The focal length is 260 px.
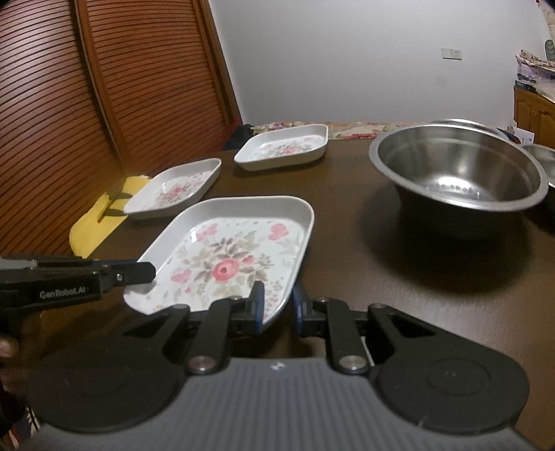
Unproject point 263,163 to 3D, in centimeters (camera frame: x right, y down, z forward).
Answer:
(-2.3, -9.3, 36.6)

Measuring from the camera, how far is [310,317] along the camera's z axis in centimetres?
9.8

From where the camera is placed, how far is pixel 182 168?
1.434ft

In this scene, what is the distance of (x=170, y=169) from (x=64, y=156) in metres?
0.521

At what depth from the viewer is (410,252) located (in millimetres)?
186

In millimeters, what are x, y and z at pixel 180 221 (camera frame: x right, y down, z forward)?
(-92, -6, 227)

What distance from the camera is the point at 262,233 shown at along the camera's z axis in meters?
0.204

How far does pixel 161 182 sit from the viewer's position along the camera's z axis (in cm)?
43.3

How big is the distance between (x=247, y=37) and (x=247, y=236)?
7.637 ft

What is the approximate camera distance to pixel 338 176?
0.313 metres

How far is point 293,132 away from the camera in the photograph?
463 mm

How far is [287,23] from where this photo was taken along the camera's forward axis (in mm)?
1616

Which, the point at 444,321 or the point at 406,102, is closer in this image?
the point at 444,321

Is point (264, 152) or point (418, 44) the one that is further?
point (418, 44)

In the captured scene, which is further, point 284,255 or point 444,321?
point 284,255

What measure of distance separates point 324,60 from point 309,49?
0.154 meters

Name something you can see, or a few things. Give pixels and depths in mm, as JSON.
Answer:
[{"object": "large steel bowl", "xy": [457, 173], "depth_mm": 233}, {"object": "white square floral plate", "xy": [236, 256], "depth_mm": 191}]
